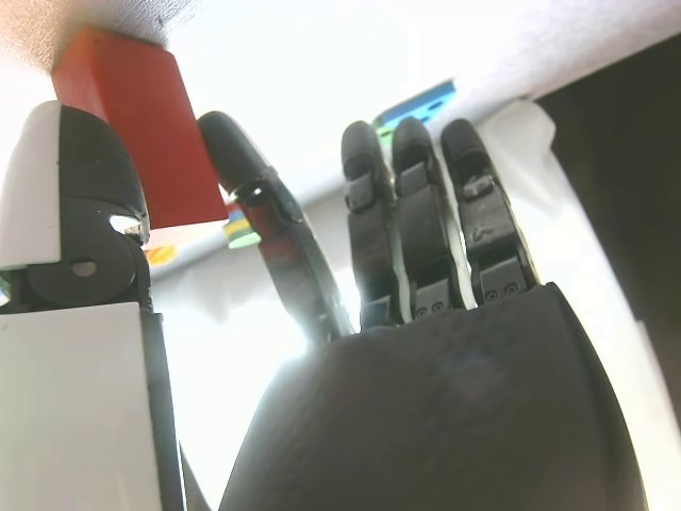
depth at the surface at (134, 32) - 4 in
